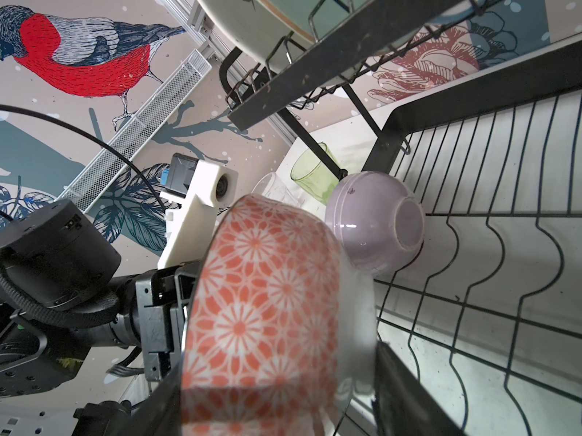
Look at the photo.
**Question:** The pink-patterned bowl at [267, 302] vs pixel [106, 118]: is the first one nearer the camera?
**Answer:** Yes

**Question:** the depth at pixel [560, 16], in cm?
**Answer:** 33.2 centimeters

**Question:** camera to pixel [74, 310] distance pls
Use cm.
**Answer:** 18.1 centimeters

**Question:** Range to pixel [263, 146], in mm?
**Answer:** 832 millimeters

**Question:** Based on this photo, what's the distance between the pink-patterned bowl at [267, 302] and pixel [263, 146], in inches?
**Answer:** 31.5 inches

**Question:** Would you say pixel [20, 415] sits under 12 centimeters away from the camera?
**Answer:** No

